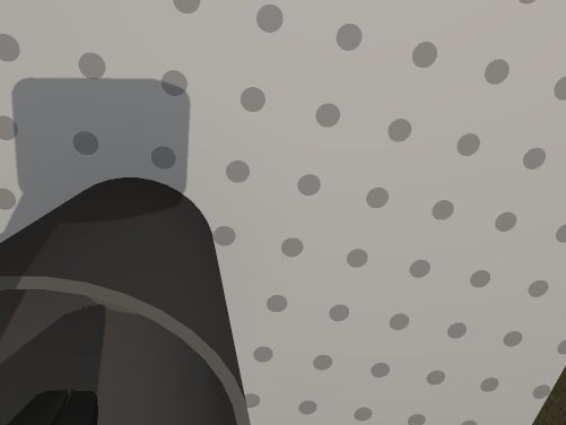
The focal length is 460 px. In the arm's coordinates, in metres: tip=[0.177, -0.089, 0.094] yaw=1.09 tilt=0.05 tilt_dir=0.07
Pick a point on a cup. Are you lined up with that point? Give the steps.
Cup: pixel (81, 336)
Going straight down, the gripper lands at: (134, 250)
Offset right in the picture ≈ -0.017 m
Offset up in the picture ≈ -0.027 m
Picture right, in the arm's axes = (cos(yaw), sin(yaw)) = (cos(1.09), sin(1.09)) = (0.462, 0.887)
Picture up, in the arm's axes = (-sin(yaw), cos(yaw)) = (-0.887, 0.462)
Move = offset right · picture right + offset up · picture up = -0.017 · (0.462, 0.887) + (-0.027) · (-0.887, 0.462) = (0.016, -0.028) m
Target = tip + move = (0.177, -0.089) + (0.016, -0.028) = (0.193, -0.117) m
Distance to move = √(0.016² + (-0.028)²) = 0.032 m
Lined up (within 0.02 m)? 0.032 ≥ 0.02, so no
